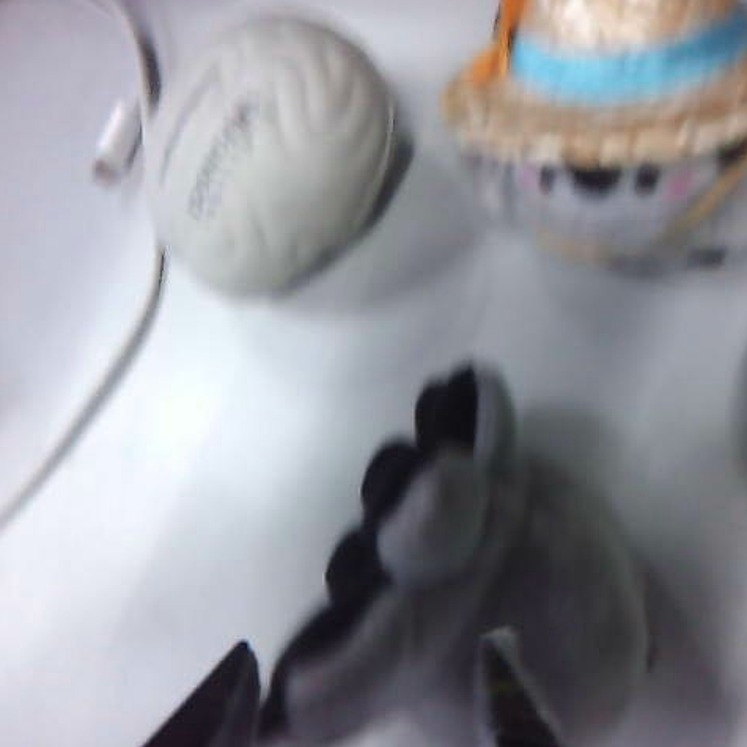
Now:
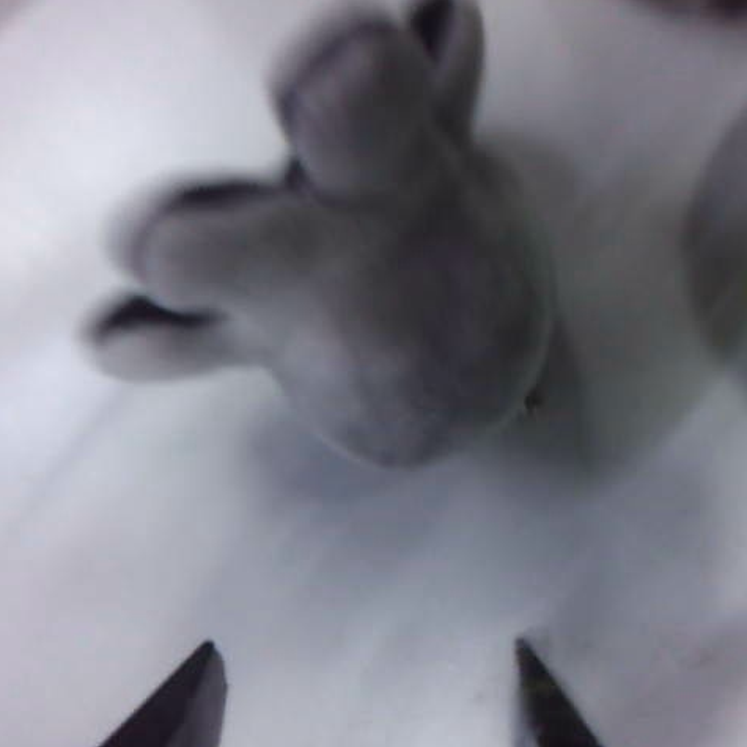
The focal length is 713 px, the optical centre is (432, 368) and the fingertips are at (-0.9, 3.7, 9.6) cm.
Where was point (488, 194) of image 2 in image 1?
[552, 517]
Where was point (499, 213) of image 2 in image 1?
[565, 531]
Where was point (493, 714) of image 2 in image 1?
out of view
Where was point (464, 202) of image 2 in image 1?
[534, 537]
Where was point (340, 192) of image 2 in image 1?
[430, 583]
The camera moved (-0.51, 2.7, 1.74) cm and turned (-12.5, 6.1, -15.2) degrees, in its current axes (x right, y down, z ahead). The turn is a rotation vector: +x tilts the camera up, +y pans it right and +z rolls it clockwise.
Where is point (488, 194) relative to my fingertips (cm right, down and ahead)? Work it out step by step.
Match in image 1: (552, 517)
Lens distortion: small
Without the rotation = (552, 517) rotated by (12.5, -6.1, 15.2) degrees = (452, 376)
Disparity in y = 376 - 194 = 182 px
Pixels from centre = 376 - 368 = 8 px
Depth = (focal length * move down - pixels from centre * move ahead) / disparity = (713 * 2.7 - 8 * 1.74) / 182 = (1925.1 - 13.92) / 182 = 1911.18 / 182 = 10.5 cm
Right of the camera = (x - centre x) * depth / focal length = (488 - 432) * 10.5 / 713 = 0.8 cm
Down from the camera = (y - centre y) * depth / focal length = (194 - 368) * 10.5 / 713 = -2.6 cm
From the fingertips = (right, down, depth) - fingertips = (0.8, -2.6, 10.5) - (-0.9, 3.7, 9.6) = (1.7, -6.3, 0.9) cm
Would the fingertips close on that exact spot? no
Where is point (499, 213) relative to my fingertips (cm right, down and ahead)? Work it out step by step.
Match in image 1: (565, 531)
Lens distortion: small
Without the rotation = (565, 531) rotated by (12.5, -6.1, 15.2) degrees = (460, 391)
Disparity in y = 391 - 213 = 178 px
Pixels from centre = 391 - 368 = 23 px
Depth = (focal length * move down - pixels from centre * move ahead) / disparity = (713 * 2.7 - 23 * 1.74) / 178 = (1925.1 - 40.02) / 178 = 1885.08 / 178 = 10.6 cm
Right of the camera = (x - centre x) * depth / focal length = (499 - 432) * 10.6 / 713 = 1.0 cm
Down from the camera = (y - centre y) * depth / focal length = (213 - 368) * 10.6 / 713 = -2.3 cm
From the fingertips = (right, down, depth) - fingertips = (1.0, -2.3, 10.6) - (-0.9, 3.7, 9.6) = (1.9, -6.0, 1.0) cm
Would the fingertips close on that exact spot? no
